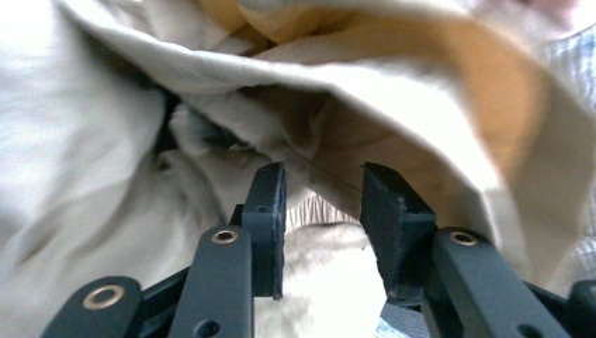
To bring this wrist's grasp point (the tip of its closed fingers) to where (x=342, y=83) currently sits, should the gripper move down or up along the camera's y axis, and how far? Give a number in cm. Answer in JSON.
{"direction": "up", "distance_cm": 3.0}

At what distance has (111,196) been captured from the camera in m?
0.12

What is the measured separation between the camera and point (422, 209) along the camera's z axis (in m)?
0.08

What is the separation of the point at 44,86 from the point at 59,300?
0.08 metres

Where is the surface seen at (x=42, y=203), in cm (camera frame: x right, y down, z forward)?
(-7.8, 1.0, 9.3)

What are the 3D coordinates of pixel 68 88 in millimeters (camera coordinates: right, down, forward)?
(-95, -33, 124)

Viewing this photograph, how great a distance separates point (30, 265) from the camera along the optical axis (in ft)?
0.30

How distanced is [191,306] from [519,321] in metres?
0.05

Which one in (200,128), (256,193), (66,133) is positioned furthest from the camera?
(200,128)

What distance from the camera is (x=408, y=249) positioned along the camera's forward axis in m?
0.08

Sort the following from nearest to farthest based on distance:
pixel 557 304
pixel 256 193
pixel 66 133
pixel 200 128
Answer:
1. pixel 557 304
2. pixel 256 193
3. pixel 66 133
4. pixel 200 128

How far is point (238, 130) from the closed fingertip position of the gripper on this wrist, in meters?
0.06

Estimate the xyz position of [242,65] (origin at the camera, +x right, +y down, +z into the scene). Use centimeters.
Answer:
(-1.6, -3.0, 8.9)

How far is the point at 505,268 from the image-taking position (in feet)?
0.20

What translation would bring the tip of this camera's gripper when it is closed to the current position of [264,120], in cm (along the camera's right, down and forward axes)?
(-2.6, -3.2, 4.2)

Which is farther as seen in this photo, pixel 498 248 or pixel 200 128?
pixel 200 128

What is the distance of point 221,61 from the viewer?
91mm

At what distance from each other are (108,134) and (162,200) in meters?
0.04

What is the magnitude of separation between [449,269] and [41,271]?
0.371 ft

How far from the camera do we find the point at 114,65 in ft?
0.42

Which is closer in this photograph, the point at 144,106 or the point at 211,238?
the point at 211,238

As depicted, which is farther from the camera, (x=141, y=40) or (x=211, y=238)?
(x=141, y=40)

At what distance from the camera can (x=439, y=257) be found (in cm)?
6.9

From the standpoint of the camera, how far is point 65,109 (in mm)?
123

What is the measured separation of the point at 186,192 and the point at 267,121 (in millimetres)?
57

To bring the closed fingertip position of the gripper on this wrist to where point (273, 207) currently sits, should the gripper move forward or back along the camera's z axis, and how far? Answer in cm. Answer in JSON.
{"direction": "back", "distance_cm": 3.7}

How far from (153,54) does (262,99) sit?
0.197 feet
